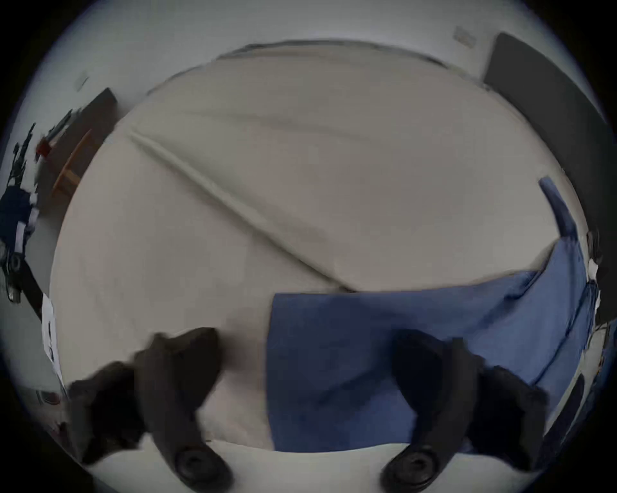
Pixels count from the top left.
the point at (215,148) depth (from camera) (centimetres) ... 15.3
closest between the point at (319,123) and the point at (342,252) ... point at (342,252)
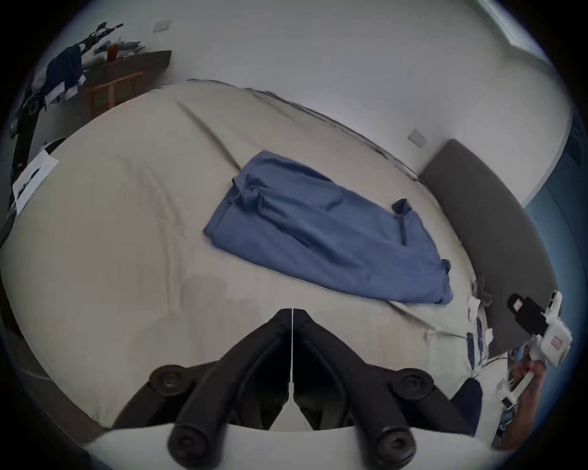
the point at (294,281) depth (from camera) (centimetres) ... 24.4
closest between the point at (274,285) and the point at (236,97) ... point at (274,285)
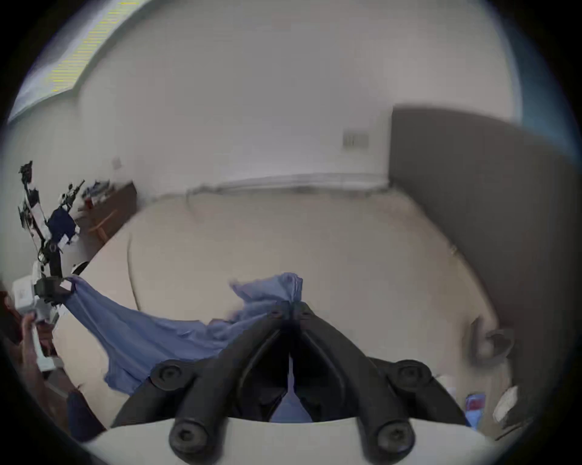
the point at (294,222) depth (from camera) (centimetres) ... 72.2
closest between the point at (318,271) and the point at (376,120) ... point at (318,271)
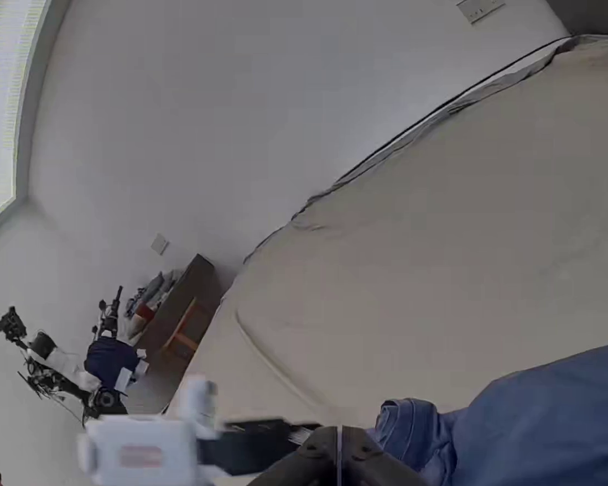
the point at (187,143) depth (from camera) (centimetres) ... 156.8
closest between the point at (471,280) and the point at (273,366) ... point at (471,280)
